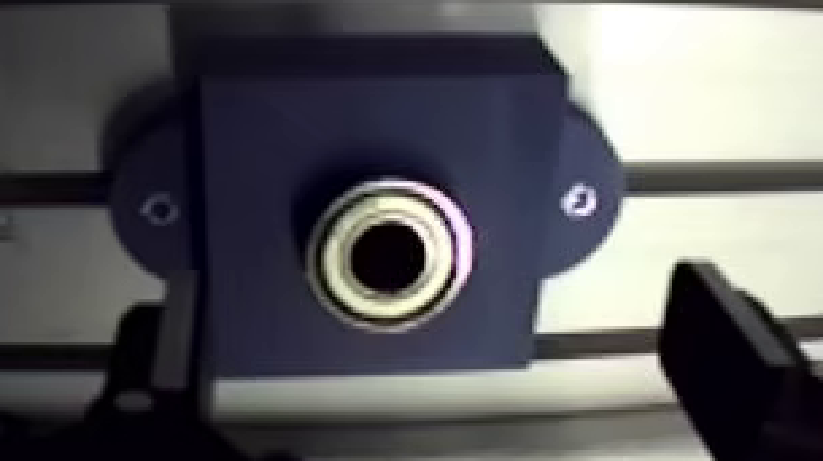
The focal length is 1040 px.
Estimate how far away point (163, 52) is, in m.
0.225
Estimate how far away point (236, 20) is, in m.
0.221
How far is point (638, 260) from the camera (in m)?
0.253
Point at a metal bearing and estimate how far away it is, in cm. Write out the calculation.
Pixel: (389, 249)
Endpoints: (308, 254), (473, 254)
Size in the image = 473 − 308 = 165 px
Physical size ≈ 3.5 cm
Distance from the camera = focal length × physical size ÷ size in the image = 1040 × 3.5 ÷ 165 = 22.1 cm
